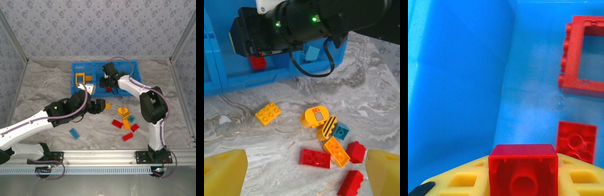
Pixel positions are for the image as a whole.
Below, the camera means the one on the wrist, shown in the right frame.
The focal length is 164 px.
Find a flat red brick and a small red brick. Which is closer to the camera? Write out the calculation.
Flat red brick: pixel (576, 140), depth ≈ 13.8 cm
Small red brick: pixel (523, 171), depth ≈ 6.6 cm
Compare the depths: 6.6 < 13.8
Answer: small red brick
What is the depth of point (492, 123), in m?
0.169
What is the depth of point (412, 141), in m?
0.080
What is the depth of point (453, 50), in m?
0.102
